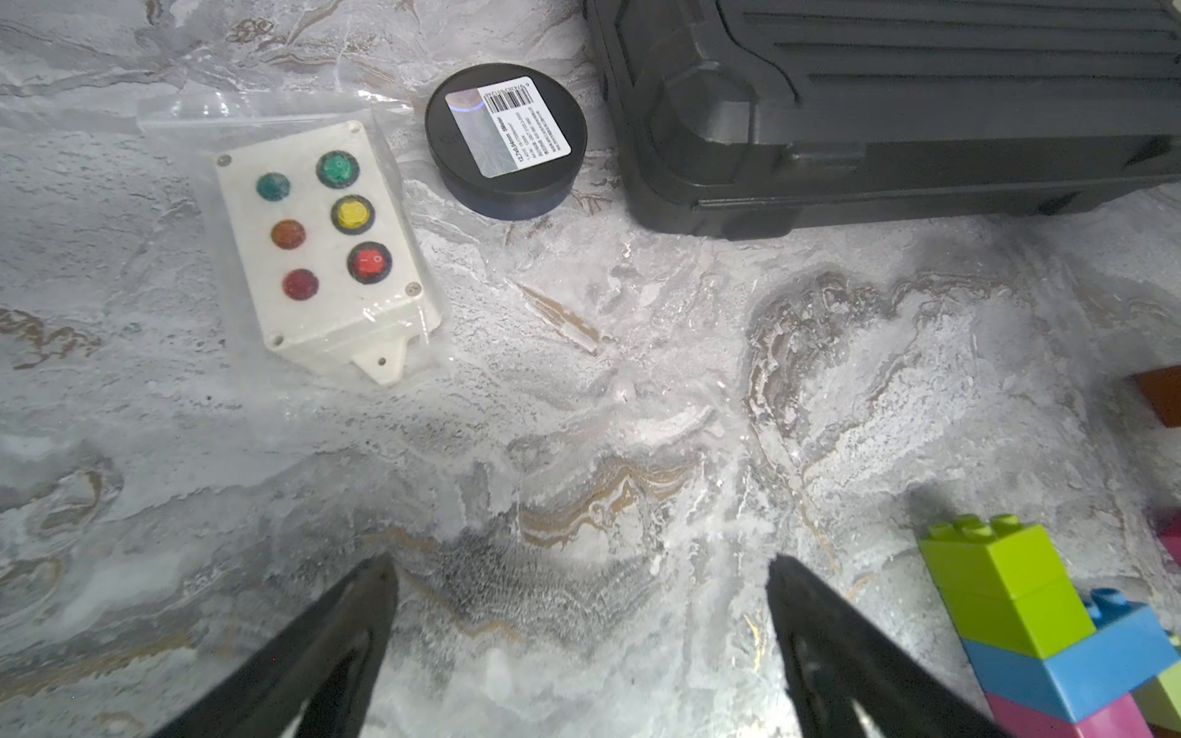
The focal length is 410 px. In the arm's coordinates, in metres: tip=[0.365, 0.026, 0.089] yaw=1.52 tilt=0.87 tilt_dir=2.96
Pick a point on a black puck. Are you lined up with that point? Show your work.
Black puck: pixel (506, 121)
Where the gripper would land if it went straight down: (551, 559)
Error right in the image ≈ -0.031 m
Error up in the image ≈ 0.195 m
Image right, in the arm's axes = (cos(yaw), sin(yaw)) = (cos(1.52), sin(1.52)) = (0.051, 0.999)
Image up, in the arm's axes = (-sin(yaw), cos(yaw)) = (-0.999, 0.051)
Move = error right × image right + error up × image up = -0.031 × (0.051, 0.999) + 0.195 × (-0.999, 0.051) = (-0.196, -0.021) m
New position = tip + move = (0.365, 0.026) + (-0.196, -0.021) = (0.169, 0.005) m
Length of the move = √((-0.196)² + (-0.021)²) = 0.197 m
Lined up (within 0.02 m)? 0.197 ≥ 0.02, so no
